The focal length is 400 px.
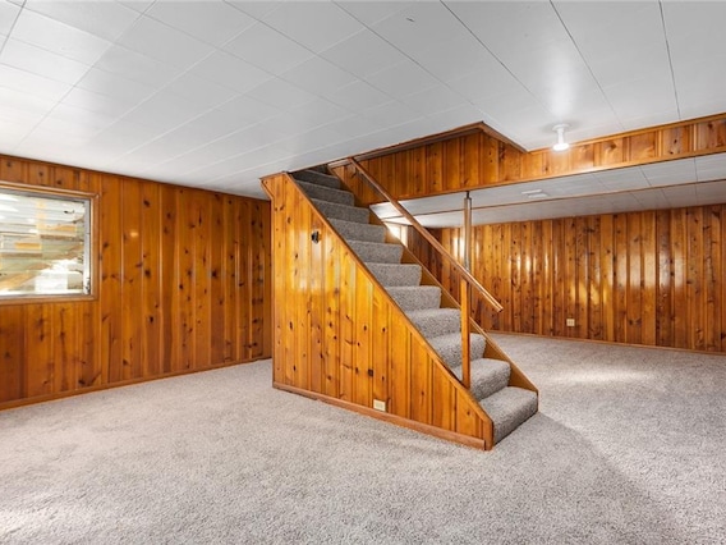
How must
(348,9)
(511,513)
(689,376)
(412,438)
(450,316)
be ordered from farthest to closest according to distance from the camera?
(689,376) > (450,316) > (412,438) > (511,513) > (348,9)

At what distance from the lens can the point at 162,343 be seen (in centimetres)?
459

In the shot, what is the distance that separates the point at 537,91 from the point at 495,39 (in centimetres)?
64

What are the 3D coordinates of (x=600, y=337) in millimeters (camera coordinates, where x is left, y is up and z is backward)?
(-3944, -1072, -6434)

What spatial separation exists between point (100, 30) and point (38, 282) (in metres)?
3.07

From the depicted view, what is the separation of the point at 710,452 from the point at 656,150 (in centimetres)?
205

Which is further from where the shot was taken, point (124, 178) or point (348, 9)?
point (124, 178)

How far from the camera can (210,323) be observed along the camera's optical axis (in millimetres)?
4993

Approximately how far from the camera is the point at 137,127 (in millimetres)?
2897

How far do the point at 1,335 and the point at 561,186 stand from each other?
211 inches

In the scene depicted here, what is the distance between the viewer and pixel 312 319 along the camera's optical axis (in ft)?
12.3

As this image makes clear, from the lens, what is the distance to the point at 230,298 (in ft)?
17.0

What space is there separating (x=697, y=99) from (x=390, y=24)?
198cm

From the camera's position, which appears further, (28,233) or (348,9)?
(28,233)

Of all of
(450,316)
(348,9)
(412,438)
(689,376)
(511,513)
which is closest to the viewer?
(348,9)

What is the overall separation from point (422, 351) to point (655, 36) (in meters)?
2.16

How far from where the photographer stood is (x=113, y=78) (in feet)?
7.10

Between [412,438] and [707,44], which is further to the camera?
[412,438]

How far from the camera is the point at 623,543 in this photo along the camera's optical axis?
1.63 m

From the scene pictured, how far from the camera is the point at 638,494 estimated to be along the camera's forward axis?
6.47ft

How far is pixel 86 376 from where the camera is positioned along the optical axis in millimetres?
4042

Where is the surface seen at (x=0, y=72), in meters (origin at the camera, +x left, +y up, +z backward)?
(1.88, 1.04, -2.14)

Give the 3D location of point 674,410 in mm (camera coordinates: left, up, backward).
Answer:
(-2572, -1134, -3173)
